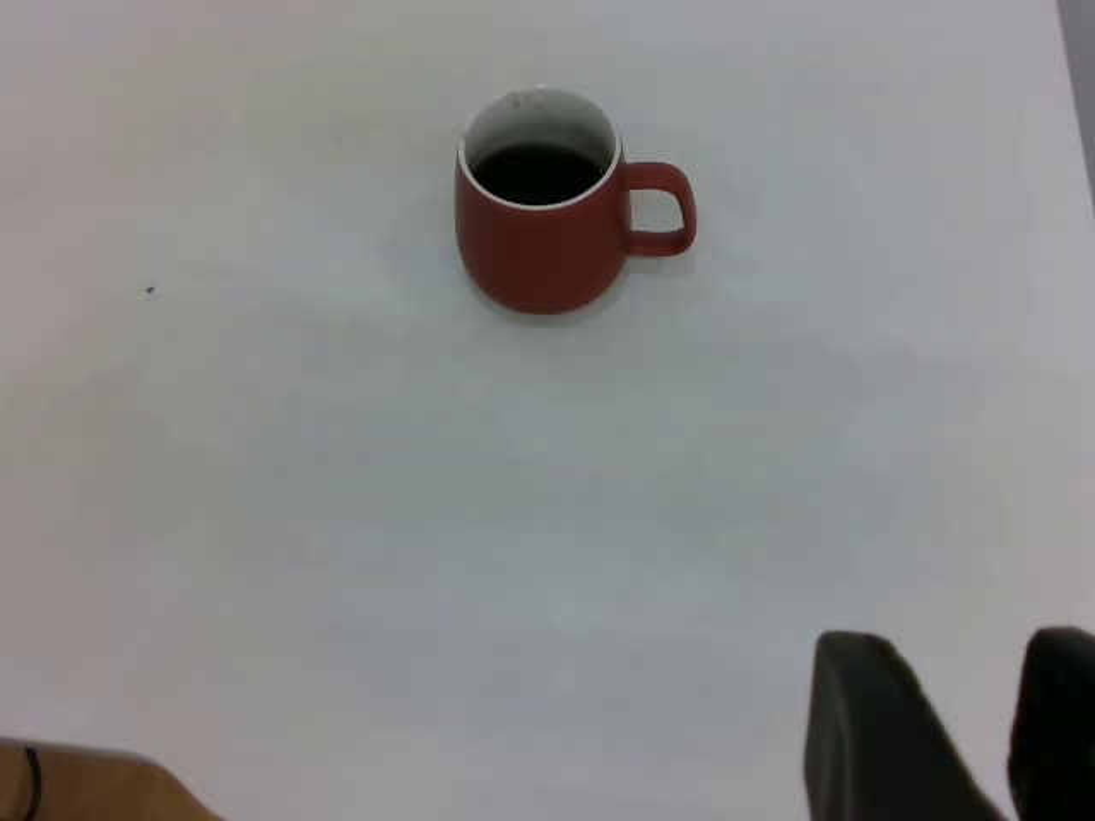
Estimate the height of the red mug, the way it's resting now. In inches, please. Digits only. 3.6
